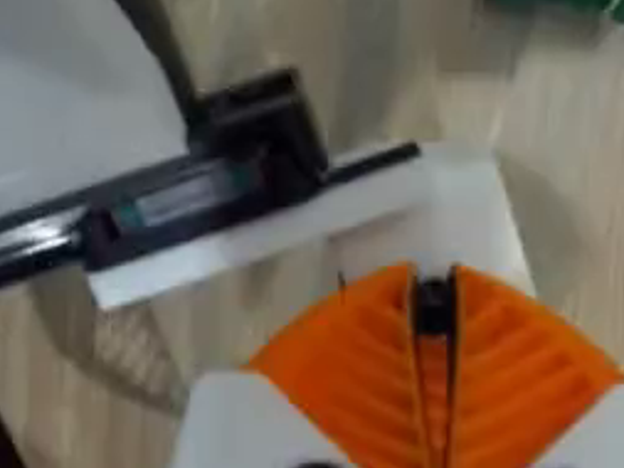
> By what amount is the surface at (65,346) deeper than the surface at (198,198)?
220 millimetres.
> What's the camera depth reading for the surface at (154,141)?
167 millimetres.
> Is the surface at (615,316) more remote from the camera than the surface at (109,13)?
Yes.
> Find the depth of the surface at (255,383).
163 millimetres.
